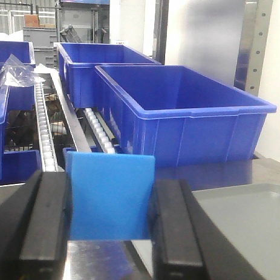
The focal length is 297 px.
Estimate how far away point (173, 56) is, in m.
1.38
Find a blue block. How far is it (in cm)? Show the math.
Position in the image: (108, 187)
Edge pixels: (110, 153), (110, 240)
Span in the image = 240 - 153 = 87 px
True span ≈ 3.5 cm
Depth = focal length × true span / span in the image = 297 × 3.5 / 87 = 11.9 cm
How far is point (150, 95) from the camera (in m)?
1.10
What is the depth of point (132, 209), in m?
0.12
